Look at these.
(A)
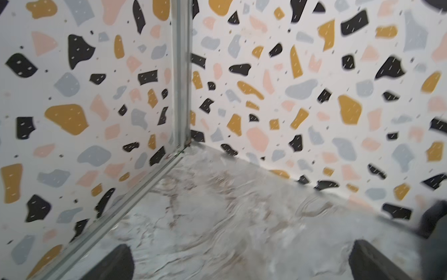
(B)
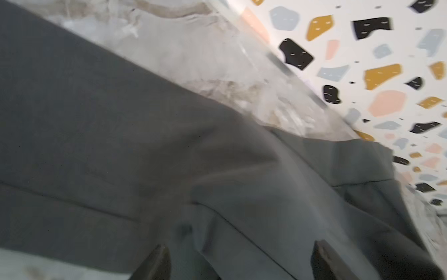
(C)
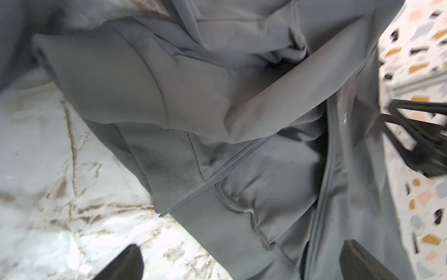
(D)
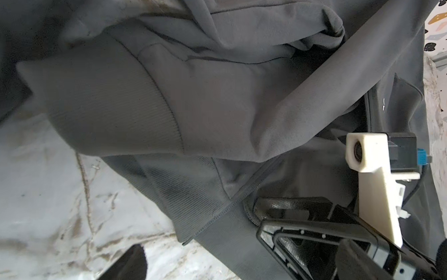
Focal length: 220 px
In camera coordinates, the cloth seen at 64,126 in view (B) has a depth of 14.7 centimetres.
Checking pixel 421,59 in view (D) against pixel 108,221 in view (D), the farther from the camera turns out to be pixel 421,59 in view (D).
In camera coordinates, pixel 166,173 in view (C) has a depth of 20.7 centimetres.
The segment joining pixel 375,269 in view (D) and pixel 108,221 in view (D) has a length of 16.5 centimetres.
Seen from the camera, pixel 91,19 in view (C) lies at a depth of 20.6 centimetres.
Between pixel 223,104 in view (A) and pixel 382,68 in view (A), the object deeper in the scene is pixel 223,104 in view (A).
